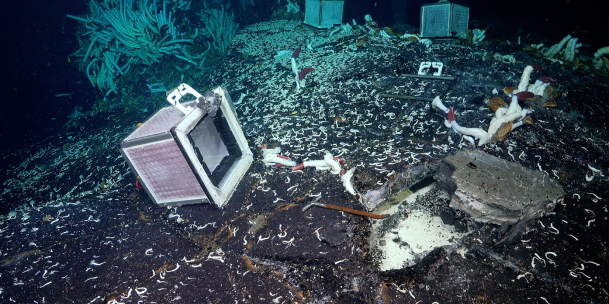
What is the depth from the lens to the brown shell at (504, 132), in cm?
286.5
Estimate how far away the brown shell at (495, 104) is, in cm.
329.1
